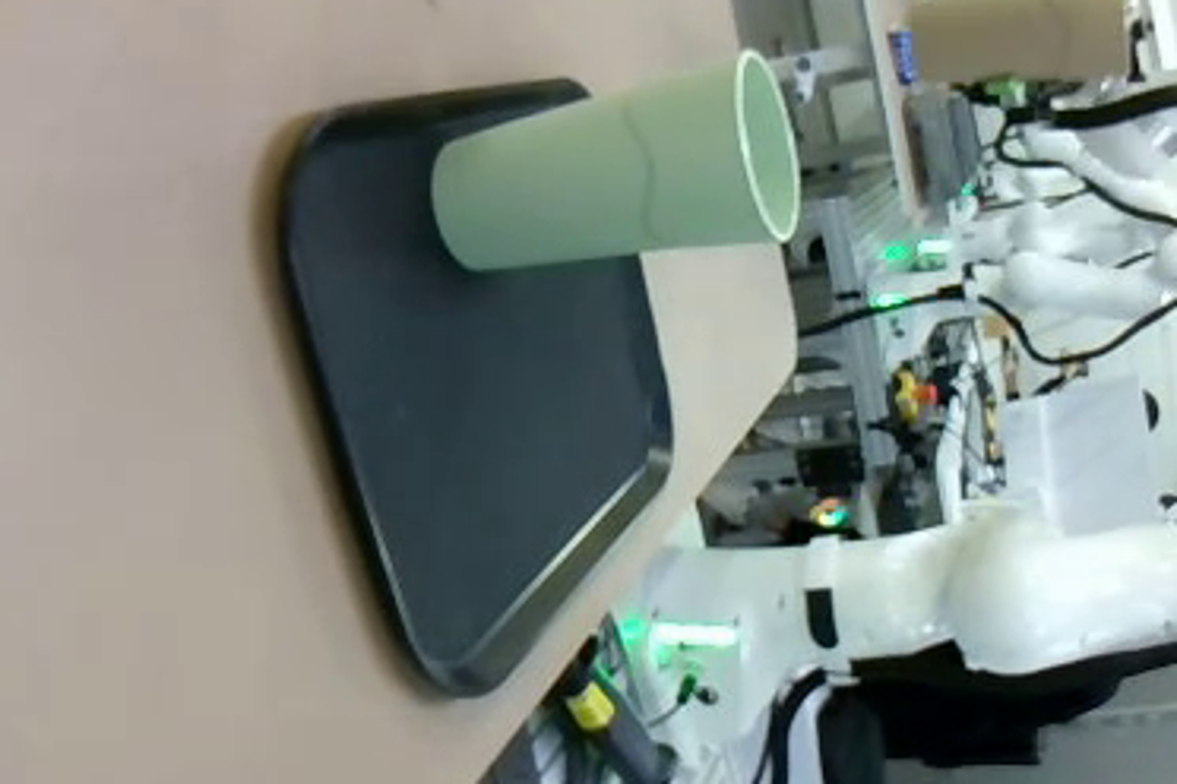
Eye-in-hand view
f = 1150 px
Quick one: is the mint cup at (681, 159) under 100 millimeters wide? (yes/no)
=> yes
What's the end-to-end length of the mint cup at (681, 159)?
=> about 170 millimeters
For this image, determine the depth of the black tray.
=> about 563 millimeters
